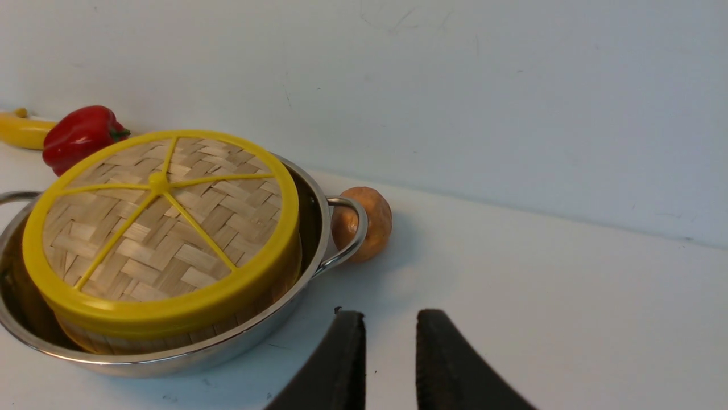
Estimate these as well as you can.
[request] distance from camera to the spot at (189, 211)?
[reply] About 394 millimeters.
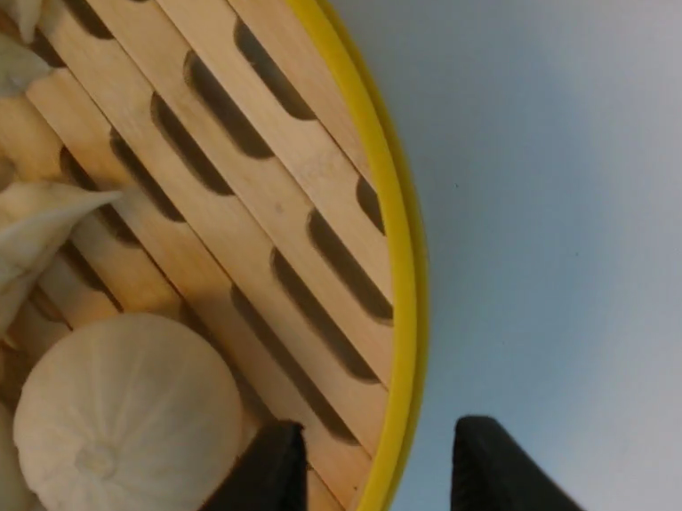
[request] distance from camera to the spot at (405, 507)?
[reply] About 239 millimeters.
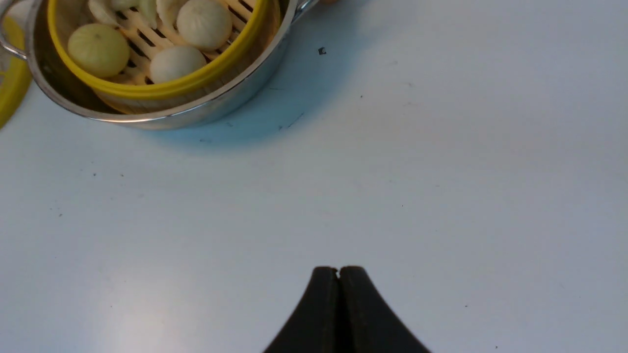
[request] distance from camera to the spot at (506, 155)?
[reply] About 389 millimeters.
